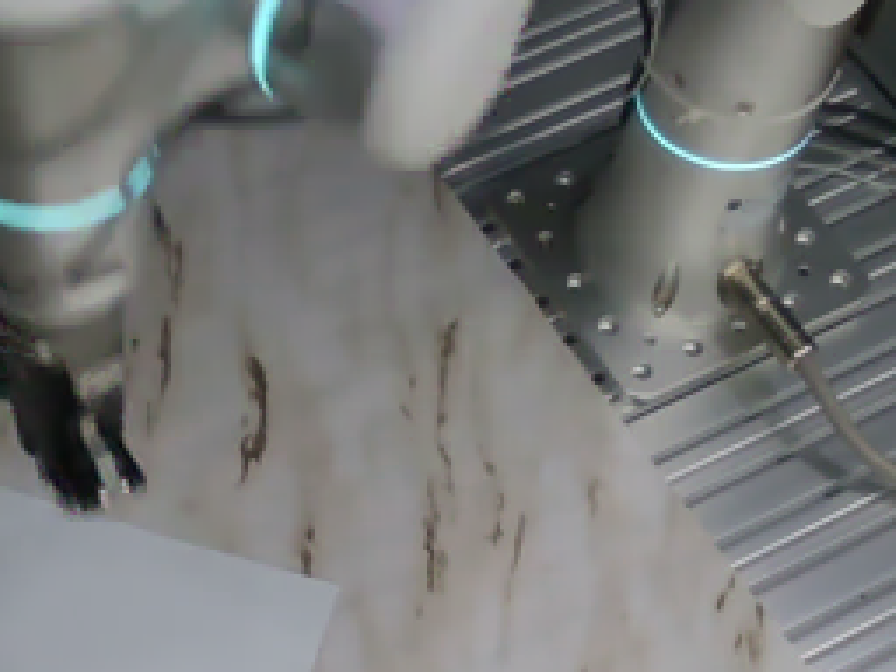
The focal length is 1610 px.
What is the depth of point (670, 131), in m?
1.082
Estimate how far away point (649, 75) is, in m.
1.079
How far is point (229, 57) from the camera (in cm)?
69.7
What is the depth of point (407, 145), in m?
0.689
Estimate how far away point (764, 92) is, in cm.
102.3
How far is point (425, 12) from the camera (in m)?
0.653
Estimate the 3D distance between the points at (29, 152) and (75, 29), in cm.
6.8
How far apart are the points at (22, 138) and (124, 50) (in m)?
0.057
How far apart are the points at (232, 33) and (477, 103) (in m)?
0.111
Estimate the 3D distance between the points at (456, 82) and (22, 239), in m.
0.207
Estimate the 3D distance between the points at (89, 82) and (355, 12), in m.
0.113
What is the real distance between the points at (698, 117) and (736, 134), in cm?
2.8
